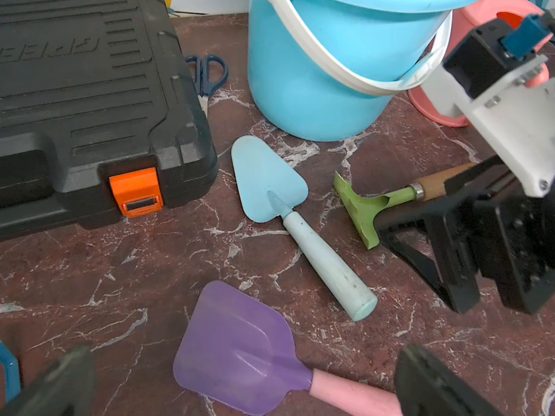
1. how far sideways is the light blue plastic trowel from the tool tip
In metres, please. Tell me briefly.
0.029 m to the right, roughly.
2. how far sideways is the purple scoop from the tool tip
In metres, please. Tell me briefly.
0.005 m to the left, roughly.
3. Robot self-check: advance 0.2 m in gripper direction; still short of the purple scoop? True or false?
false
